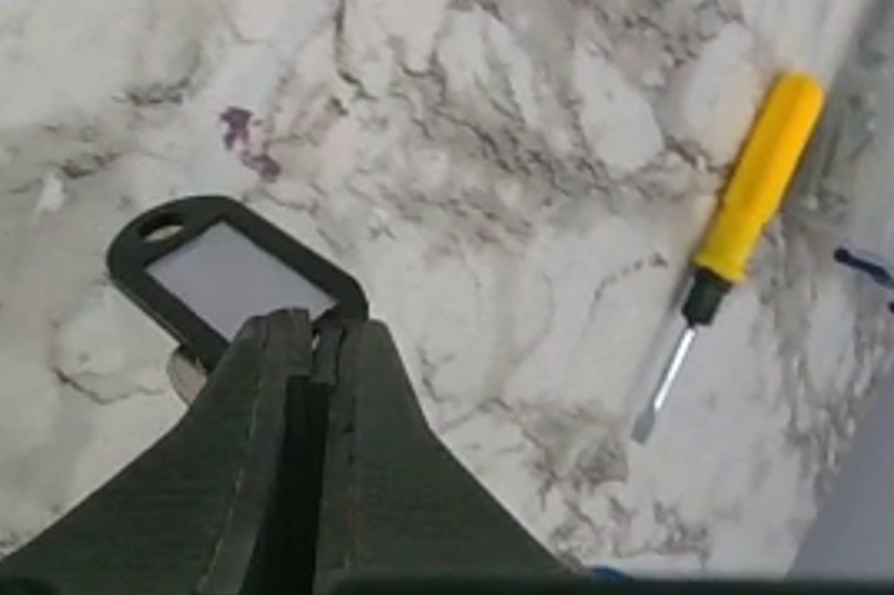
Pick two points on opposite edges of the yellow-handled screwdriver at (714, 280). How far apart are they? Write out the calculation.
True size ≈ 14.9 cm
Endpoints: (644, 440), (806, 75)
Size in pixels = sqrt((806 - 644)^2 + (440 - 75)^2) = 399 px
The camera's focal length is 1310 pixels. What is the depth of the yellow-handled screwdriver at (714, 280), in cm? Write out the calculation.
Distance = focal length * true size / size in pixels = 1310 * 14.9 / 399 = 48.9 cm
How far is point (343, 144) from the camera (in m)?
0.301
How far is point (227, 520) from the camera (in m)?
0.089
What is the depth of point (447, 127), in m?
0.332
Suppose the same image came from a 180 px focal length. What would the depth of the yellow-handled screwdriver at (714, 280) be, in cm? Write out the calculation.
Distance = focal length * true size / size in pixels = 180 * 14.9 / 399 = 6.7 cm
